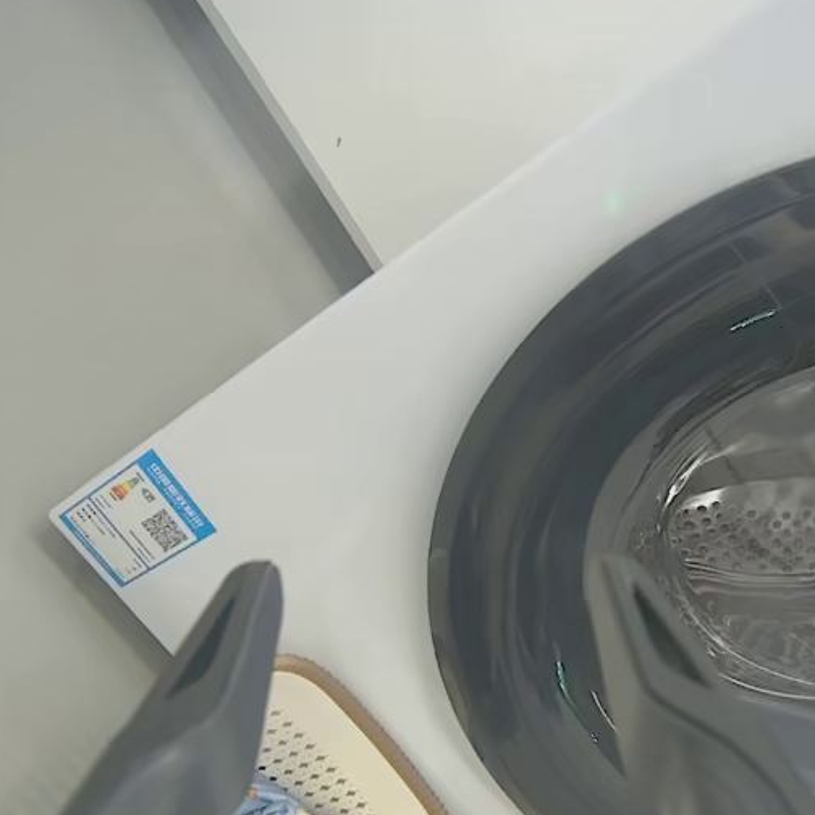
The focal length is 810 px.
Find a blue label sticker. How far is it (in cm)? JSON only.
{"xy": [136, 519], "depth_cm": 51.5}
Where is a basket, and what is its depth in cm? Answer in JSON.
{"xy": [330, 754], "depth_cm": 54.7}
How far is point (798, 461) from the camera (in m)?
0.432
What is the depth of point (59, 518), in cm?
53.6
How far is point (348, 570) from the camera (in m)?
0.490
